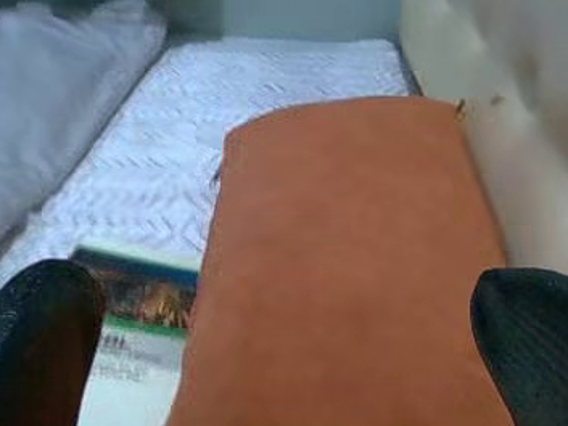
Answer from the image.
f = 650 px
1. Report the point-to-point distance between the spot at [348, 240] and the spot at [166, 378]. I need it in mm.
About 169 mm apart.
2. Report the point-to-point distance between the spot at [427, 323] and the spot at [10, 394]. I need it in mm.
About 322 mm apart.
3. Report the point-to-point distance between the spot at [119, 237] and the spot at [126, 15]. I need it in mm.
About 596 mm apart.
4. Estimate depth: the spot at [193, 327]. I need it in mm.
429 mm or so.
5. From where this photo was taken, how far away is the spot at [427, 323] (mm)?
Depth: 366 mm.
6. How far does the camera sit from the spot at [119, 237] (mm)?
Approximately 619 mm.
